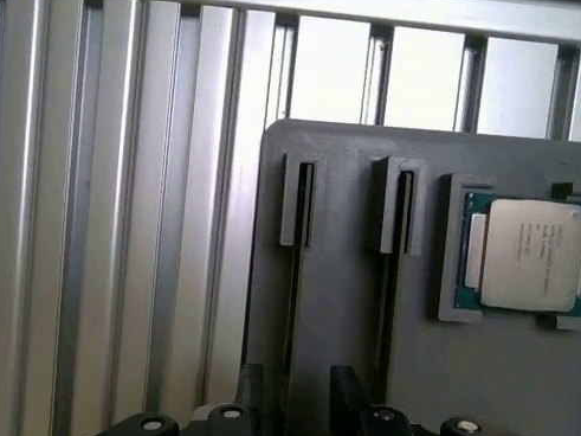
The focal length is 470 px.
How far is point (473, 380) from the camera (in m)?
0.194
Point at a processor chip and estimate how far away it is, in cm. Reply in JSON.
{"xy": [535, 237], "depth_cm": 17.7}
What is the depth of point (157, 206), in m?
0.199
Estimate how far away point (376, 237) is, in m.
0.177
